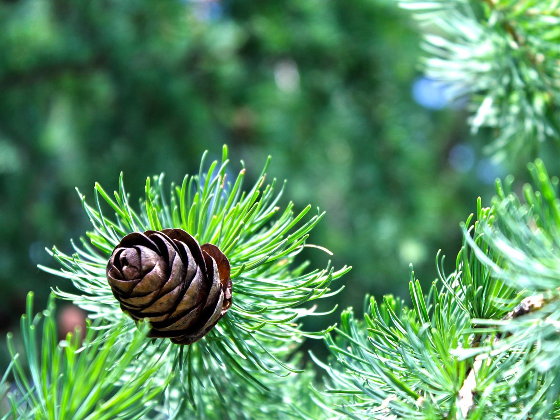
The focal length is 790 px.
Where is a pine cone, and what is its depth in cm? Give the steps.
Pixel: (170, 283)
Edges: (113, 250), (224, 313)
Apparent size = √((224 − 113)² + (313 − 250)²) = 128 px
Physical size ≈ 2.8 cm
Distance from the camera = focal length × physical size / apparent size = 790 × 2.8 / 128 = 17.3 cm
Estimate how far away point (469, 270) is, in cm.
16.9
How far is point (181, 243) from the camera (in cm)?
17.6
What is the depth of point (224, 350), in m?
0.185
